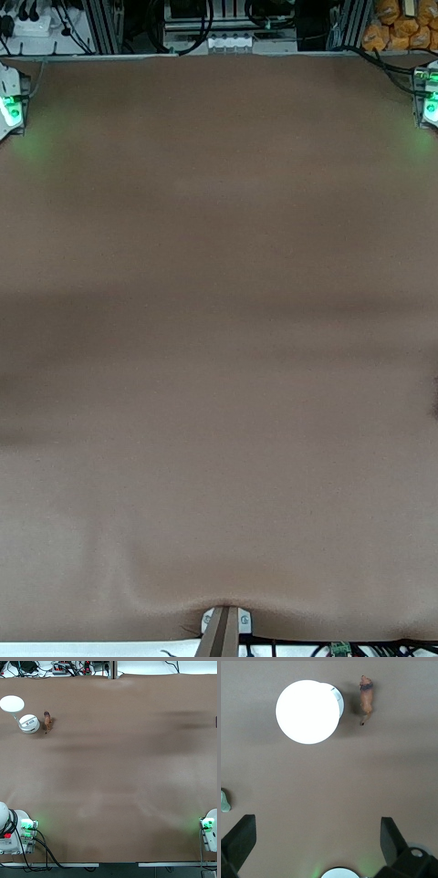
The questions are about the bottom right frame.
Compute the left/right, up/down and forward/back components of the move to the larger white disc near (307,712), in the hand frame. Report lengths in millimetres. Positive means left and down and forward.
35, -109, 233

